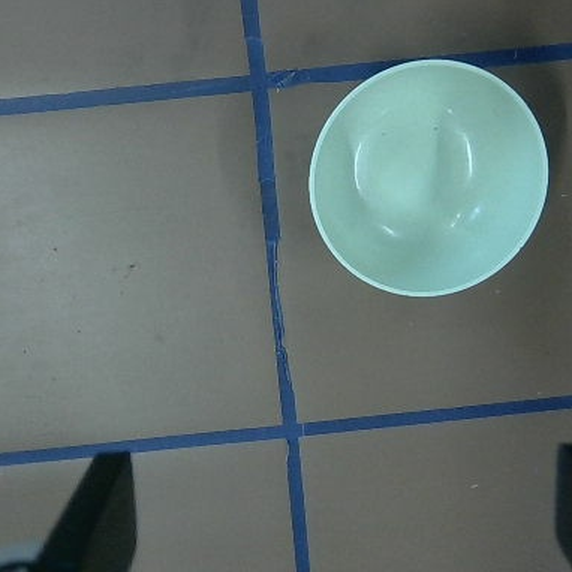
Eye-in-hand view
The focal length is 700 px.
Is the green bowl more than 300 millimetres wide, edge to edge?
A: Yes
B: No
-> B
